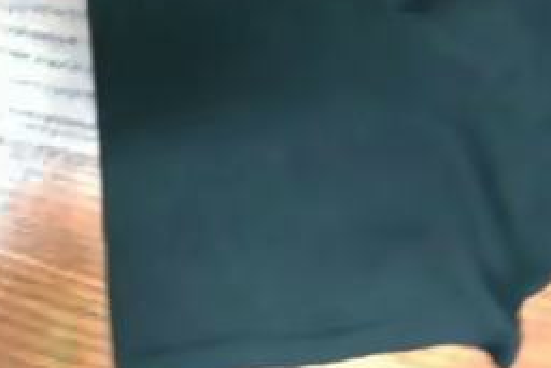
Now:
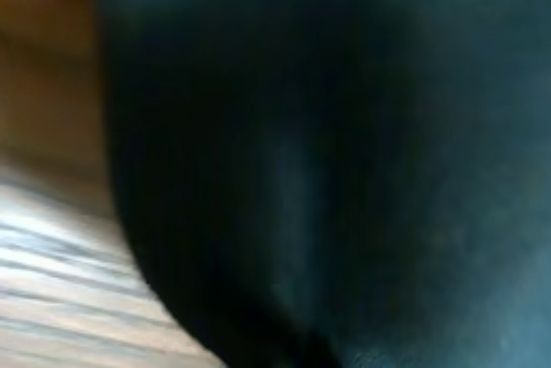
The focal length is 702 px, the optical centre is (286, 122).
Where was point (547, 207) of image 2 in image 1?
[324, 134]
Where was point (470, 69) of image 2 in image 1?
[269, 88]
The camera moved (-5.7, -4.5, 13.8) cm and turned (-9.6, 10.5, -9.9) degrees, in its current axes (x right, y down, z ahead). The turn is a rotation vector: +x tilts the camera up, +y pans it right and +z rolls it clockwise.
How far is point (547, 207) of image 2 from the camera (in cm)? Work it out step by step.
Match in image 1: (324, 134)
Lens distortion: small
With the camera's turn undone = (324, 134) rotated by (9.6, -10.5, 9.9) degrees = (203, 11)
Parallax in x = 203 - 547 = -344 px
Pixels from centre = 203 - 286 = -83 px
Depth = (focal length × move right - pixels from centre × move ahead) / parallax = (702 × (-5.7) - (-83) × 13.8) / (-344) = (-4001.4 - (-1145.4)) / (-344) = -2856 / (-344) = 8.3 cm
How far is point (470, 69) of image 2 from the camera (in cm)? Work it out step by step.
Match in image 1: (269, 88)
Lens distortion: small
With the camera's turn undone = (269, 88) rotated by (9.6, -10.5, 9.9) degrees = (154, -48)
Parallax in x = 154 - 470 = -316 px
Pixels from centre = 154 - 286 = -132 px
Depth = (focal length × move right - pixels from centre × move ahead) / parallax = (702 × (-5.7) - (-132) × 13.8) / (-316) = (-4001.4 - (-1821.6)) / (-316) = -2179.8 / (-316) = 6.9 cm
